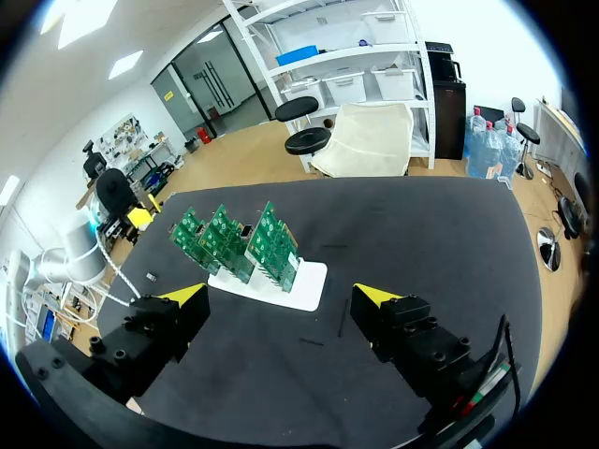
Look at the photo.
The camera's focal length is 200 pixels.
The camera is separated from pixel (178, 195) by 75 cm.
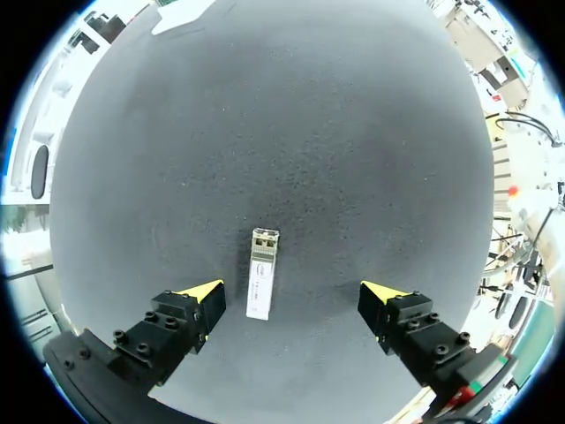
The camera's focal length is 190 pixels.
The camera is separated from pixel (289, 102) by 10 cm.
